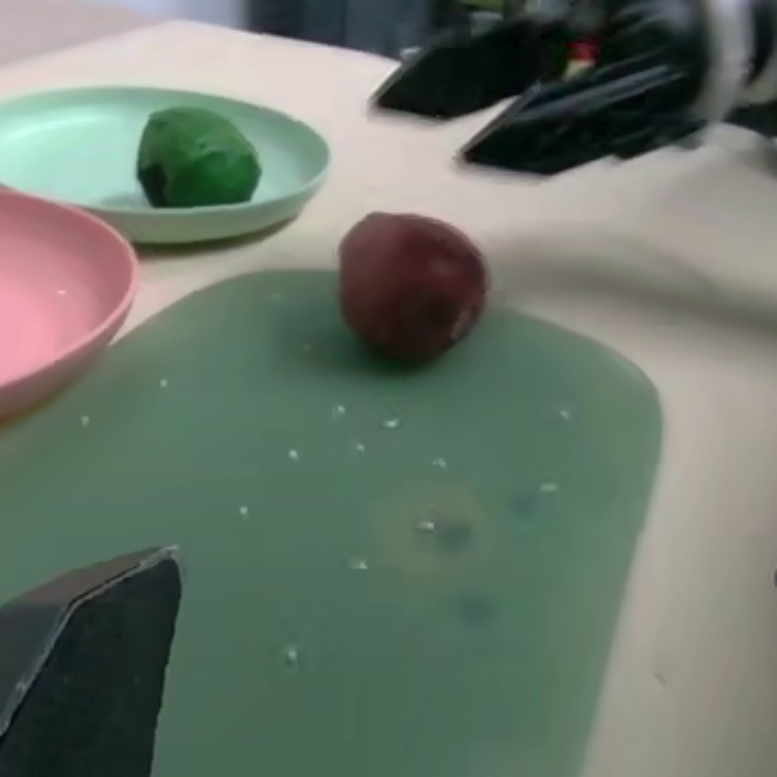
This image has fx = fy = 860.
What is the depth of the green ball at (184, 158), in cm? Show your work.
Real size ~ 5.5 cm
Edge pixels: (139, 158), (257, 158)
Size in the image = 257 - 139 = 118 px
Distance from the camera = focal length * real size / size in the image = 860 * 5.5 / 118 = 40.1 cm
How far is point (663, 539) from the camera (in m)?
0.28
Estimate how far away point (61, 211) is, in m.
0.38
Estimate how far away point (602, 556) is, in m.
0.27
